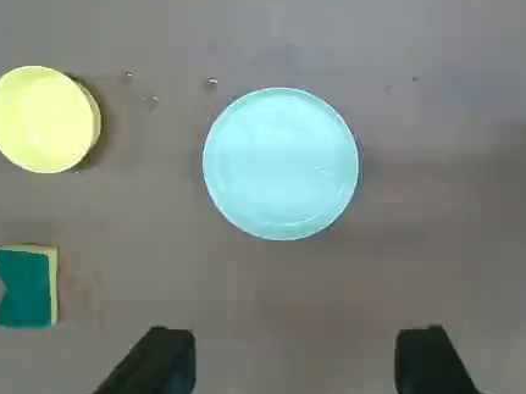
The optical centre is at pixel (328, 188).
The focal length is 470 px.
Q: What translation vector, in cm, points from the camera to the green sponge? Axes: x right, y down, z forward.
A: (-37.6, 9.9, 58.1)
